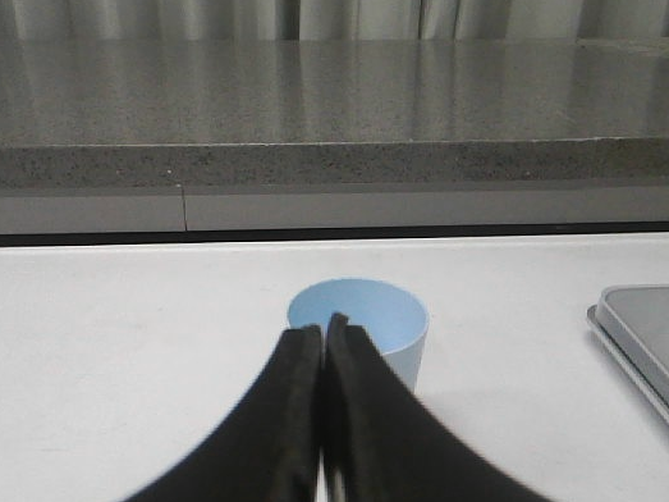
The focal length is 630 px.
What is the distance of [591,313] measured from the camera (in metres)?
0.449

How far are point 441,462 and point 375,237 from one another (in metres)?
0.536

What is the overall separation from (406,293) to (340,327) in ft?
0.769

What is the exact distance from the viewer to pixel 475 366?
42.7 centimetres

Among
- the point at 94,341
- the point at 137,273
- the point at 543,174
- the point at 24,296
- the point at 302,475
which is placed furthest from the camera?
the point at 543,174

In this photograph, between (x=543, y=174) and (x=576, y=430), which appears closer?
(x=576, y=430)

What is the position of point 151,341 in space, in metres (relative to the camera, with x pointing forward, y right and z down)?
(0.448, -0.130, 0.064)

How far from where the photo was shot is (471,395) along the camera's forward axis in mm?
401

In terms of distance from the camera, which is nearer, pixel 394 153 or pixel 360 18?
pixel 394 153

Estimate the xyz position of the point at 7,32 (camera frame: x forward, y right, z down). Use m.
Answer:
(1.074, -0.570, -0.379)

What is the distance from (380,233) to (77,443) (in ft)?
1.097

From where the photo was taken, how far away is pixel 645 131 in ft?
1.916

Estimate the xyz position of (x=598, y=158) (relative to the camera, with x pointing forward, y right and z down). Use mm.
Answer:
(572, 238, -84)

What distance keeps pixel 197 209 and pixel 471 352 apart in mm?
282

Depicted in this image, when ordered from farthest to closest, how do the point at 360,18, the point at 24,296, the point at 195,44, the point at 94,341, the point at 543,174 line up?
1. the point at 360,18
2. the point at 195,44
3. the point at 543,174
4. the point at 24,296
5. the point at 94,341

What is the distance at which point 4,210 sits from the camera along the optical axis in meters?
0.566

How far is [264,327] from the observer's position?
18.33 inches

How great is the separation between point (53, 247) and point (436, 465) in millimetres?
570

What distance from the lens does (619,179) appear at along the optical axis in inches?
23.23

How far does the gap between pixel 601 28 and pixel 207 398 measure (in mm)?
1103

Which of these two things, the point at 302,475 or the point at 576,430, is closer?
the point at 302,475

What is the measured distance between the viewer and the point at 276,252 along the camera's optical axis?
1.870ft

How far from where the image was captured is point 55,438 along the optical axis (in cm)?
36.4
